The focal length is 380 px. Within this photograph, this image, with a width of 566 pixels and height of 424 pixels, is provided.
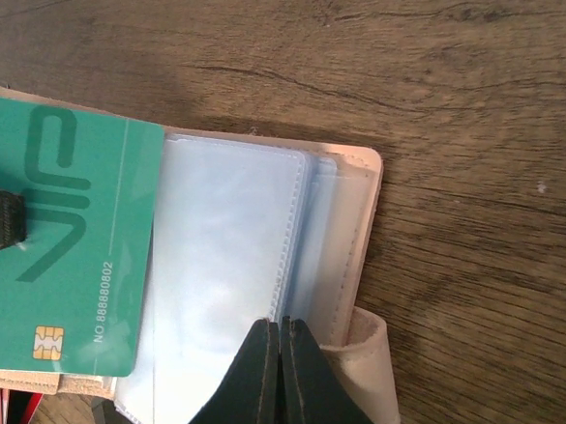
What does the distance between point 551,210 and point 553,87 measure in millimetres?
27

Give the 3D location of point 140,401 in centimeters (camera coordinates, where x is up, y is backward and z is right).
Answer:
(-6.1, -12.0, -4.6)

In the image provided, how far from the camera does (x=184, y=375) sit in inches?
4.42

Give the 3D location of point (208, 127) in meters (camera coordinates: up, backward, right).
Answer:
(0.030, -0.131, -0.026)

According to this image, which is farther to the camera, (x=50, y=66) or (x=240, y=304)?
(x=50, y=66)

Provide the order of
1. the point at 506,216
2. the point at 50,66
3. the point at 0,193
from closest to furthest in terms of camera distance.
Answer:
the point at 506,216 → the point at 0,193 → the point at 50,66

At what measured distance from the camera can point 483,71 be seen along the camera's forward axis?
0.089 meters

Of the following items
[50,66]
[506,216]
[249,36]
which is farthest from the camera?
[50,66]

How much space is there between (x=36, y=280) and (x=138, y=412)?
5.3cm

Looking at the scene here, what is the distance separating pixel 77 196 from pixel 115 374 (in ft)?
0.192

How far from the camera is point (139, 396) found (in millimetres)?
121

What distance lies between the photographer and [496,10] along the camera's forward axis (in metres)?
0.089

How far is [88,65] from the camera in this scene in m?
0.172

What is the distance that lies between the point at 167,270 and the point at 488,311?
3.45 inches

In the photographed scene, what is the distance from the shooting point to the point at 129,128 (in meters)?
0.117

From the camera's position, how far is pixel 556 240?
0.263 feet

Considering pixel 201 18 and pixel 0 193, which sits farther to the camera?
pixel 201 18

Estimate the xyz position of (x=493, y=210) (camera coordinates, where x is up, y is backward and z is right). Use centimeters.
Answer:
(0.0, -8.6, 4.8)

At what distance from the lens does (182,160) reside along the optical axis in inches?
4.54

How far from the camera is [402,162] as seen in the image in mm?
97

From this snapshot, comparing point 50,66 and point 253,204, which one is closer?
point 253,204

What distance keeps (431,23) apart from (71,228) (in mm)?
118

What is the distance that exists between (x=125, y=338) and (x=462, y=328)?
0.099m
